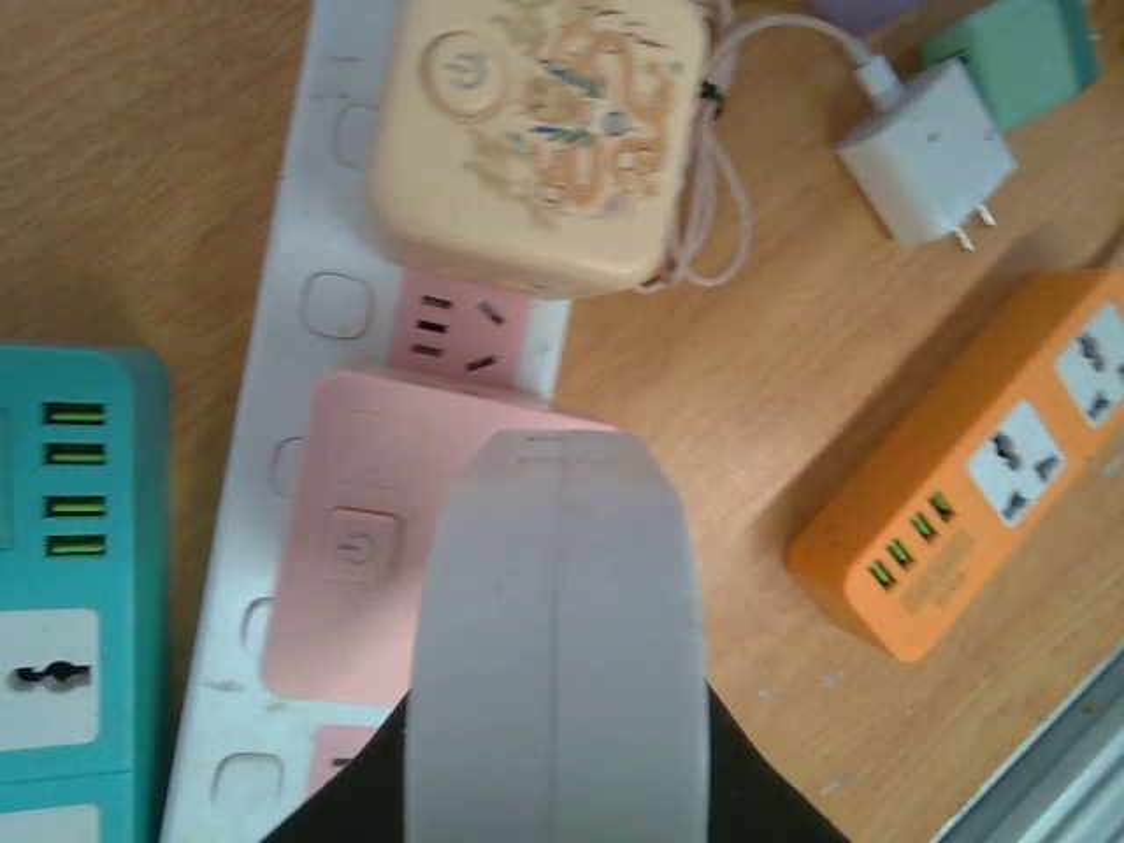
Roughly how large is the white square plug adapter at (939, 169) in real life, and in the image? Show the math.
Real size ≈ 4.6 cm
Edge pixels: (893, 98), (970, 216)
Size in the image = √((970 − 893)² + (216 − 98)²) = 141 px
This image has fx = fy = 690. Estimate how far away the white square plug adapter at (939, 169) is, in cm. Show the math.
Distance from the camera = focal length × real size / size in the image = 690 × 4.6 / 141 = 22.5 cm
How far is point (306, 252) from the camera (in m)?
0.167
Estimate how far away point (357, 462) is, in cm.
11.8
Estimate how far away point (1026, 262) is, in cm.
26.6
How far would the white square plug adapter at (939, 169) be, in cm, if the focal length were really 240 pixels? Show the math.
Distance from the camera = focal length × real size / size in the image = 240 × 4.6 / 141 = 7.8 cm
